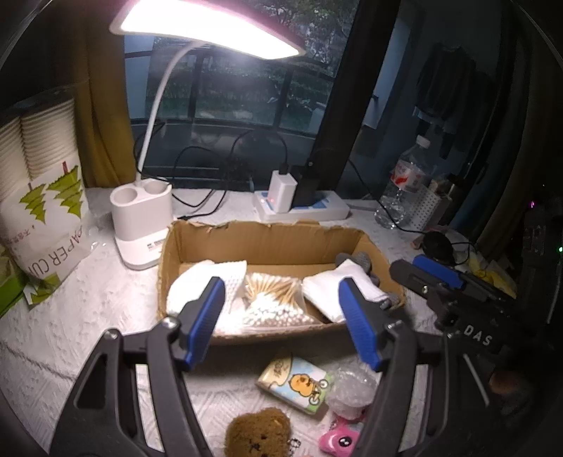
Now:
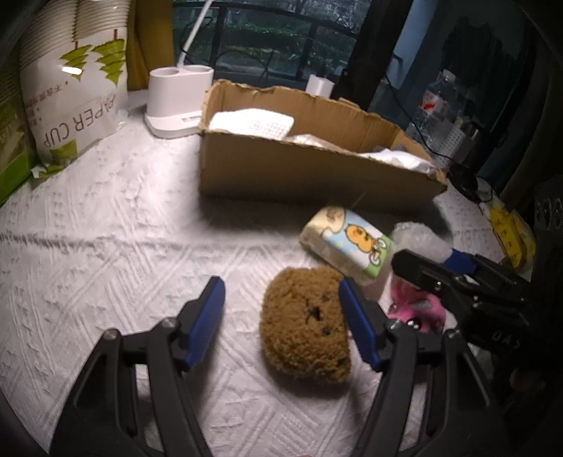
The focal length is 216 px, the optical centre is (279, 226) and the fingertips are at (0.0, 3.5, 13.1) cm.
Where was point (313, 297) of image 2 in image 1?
[254, 437]
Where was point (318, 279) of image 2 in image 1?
[259, 425]
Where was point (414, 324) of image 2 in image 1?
[345, 441]
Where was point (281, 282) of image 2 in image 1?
[233, 429]
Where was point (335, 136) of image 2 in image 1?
[295, 255]
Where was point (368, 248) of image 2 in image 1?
[309, 392]
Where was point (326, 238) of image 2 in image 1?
[273, 389]
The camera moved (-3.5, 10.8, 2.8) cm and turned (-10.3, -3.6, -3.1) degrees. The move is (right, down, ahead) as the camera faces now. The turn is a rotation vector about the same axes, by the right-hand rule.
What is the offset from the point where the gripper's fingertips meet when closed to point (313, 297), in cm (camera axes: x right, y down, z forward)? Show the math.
In image 1: (254, 437)
Lens distortion: too large to triangulate
Depth by eye ≈ 11.0 cm
Right of the camera ≈ 1.8 cm
Down from the camera ≈ 3.8 cm
Offset = (right, down, depth) - fingertips = (1.8, 3.8, 11.0) - (0.0, 3.5, 13.1) = (1.8, 0.3, -2.1) cm
Between the fingers? yes
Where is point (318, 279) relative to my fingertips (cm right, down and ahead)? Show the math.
In image 1: (259, 425)
Lens distortion: too large to triangulate
Depth by eye ≈ 12.0 cm
Right of the camera = (x - centre x) × depth / focal length = (318 - 279) × 12.0 / 216 = 2.2 cm
Down from the camera = (y - centre y) × depth / focal length = (279 - 226) × 12.0 / 216 = 2.9 cm
Offset = (right, down, depth) - fingertips = (2.2, 2.9, 12.0) - (0.0, 3.5, 13.1) = (2.2, -0.6, -1.1) cm
Between the fingers? maybe
